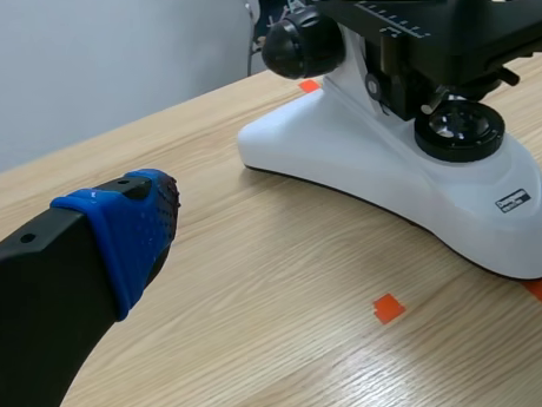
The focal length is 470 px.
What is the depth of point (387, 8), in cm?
25.4
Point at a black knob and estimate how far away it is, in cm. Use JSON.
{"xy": [303, 46], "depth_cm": 35.2}
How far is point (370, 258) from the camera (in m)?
0.36
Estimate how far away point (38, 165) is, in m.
0.52
